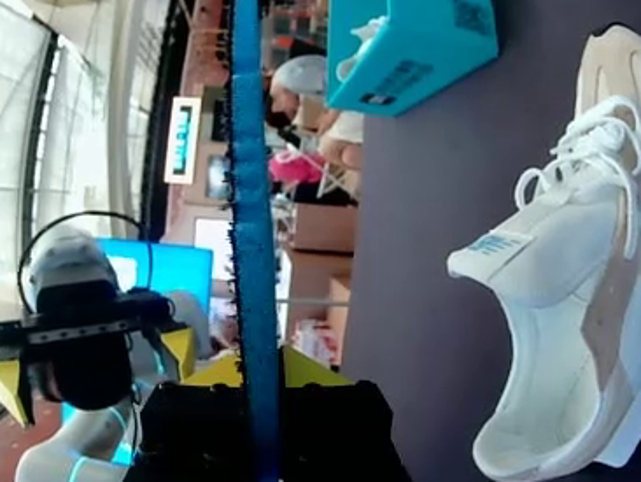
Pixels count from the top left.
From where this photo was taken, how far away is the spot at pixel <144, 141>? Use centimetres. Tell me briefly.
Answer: Roughly 655.5 centimeters from the viewpoint.
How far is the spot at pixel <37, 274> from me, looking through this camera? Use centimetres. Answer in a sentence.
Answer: That's 24.9 centimeters.
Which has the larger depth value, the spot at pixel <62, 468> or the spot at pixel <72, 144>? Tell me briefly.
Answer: Looks like the spot at pixel <72, 144>.
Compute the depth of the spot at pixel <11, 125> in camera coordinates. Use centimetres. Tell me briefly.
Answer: Somewhere near 434.2 centimeters.
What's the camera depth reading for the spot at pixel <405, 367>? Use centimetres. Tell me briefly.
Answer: Roughly 57.8 centimeters from the viewpoint.
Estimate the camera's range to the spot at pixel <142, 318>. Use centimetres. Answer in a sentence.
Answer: I'd say 23.8 centimeters.
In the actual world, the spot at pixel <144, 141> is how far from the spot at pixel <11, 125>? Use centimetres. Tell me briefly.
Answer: About 276.0 centimeters.
